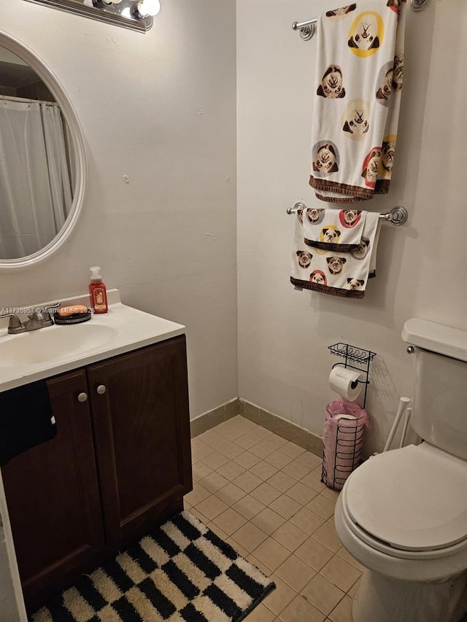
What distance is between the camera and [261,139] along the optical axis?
81.0 inches

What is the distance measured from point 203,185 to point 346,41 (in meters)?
0.85

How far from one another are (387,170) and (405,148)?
12 cm

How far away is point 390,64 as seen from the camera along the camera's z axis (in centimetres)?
145

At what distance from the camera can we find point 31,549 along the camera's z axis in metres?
1.29

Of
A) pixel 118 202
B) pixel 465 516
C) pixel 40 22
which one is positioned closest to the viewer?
pixel 465 516

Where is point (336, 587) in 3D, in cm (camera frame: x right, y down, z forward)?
(36, 97, 147)

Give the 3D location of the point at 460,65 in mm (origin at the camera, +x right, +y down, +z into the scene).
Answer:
(754, -816, 1393)

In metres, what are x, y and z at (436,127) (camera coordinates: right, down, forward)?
(0.72, -0.65, 1.49)

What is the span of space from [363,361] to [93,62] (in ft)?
5.37

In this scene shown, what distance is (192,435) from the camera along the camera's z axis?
232 centimetres

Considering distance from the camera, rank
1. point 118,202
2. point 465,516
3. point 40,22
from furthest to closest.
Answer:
point 118,202
point 40,22
point 465,516

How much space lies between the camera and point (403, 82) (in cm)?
154

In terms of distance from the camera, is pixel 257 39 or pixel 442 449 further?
pixel 257 39

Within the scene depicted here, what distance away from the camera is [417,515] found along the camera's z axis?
1.20 metres

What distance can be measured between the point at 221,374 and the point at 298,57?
1623 millimetres

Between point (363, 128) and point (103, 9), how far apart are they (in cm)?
105

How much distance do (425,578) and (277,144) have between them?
177cm

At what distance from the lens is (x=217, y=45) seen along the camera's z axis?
77.8 inches

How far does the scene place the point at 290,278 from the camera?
6.68 feet

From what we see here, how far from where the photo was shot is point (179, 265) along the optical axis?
2049 millimetres

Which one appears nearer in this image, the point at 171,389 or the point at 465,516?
the point at 465,516
